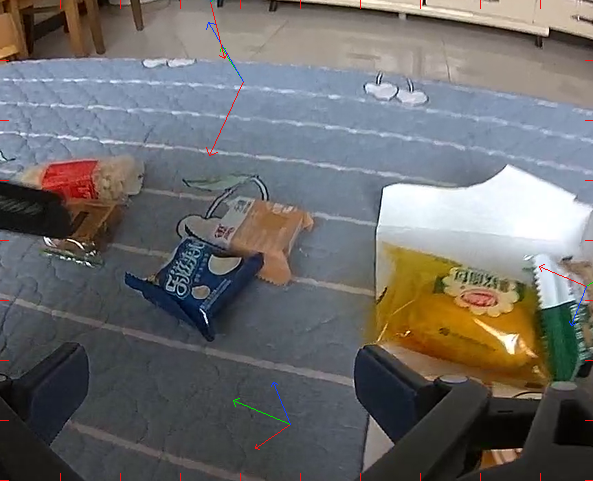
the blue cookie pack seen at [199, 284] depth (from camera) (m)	0.256
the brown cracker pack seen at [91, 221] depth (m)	0.299
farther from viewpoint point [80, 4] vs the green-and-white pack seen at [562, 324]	point [80, 4]
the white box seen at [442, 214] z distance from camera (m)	0.331
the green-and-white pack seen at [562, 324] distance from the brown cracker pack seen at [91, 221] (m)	0.271
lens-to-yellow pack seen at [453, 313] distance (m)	0.230
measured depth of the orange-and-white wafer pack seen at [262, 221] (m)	0.320
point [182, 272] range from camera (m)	0.258
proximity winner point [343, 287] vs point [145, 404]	point [145, 404]
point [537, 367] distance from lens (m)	0.216
